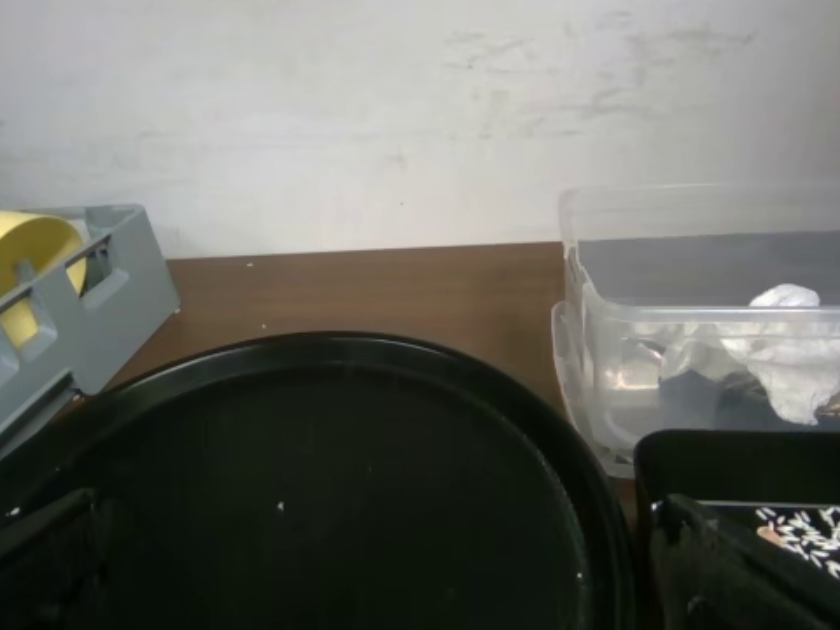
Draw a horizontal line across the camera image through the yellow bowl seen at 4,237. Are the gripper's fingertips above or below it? Below.
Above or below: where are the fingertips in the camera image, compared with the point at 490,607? Above.
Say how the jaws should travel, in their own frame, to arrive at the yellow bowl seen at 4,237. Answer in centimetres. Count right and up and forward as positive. [-27.3, -4.8, 32.0]
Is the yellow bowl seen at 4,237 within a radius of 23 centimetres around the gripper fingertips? No.
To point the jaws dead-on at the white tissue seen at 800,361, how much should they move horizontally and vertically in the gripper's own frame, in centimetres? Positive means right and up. [23.3, -8.3]
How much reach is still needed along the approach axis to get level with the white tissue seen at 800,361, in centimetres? 20.3
